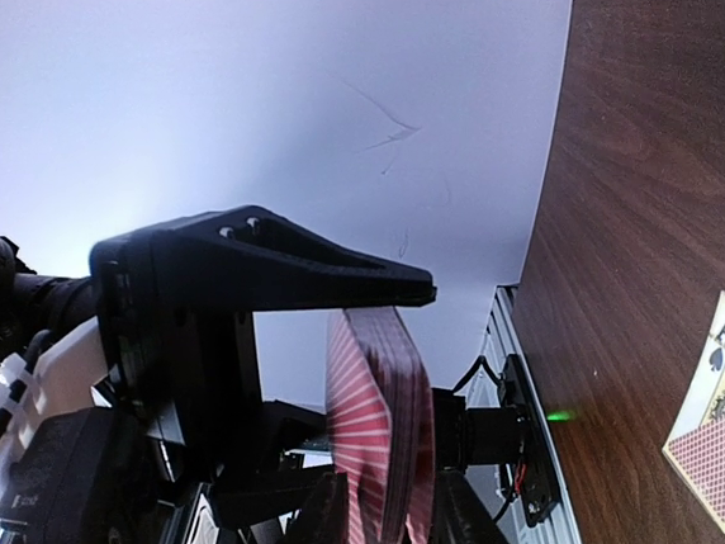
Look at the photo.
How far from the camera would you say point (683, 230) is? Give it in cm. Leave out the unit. 19.7
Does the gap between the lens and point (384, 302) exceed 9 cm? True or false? True.
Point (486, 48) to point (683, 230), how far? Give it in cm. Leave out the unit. 30.4
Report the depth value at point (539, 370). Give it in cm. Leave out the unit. 41.4
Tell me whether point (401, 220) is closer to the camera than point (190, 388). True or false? False.
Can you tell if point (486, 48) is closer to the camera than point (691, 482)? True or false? False.
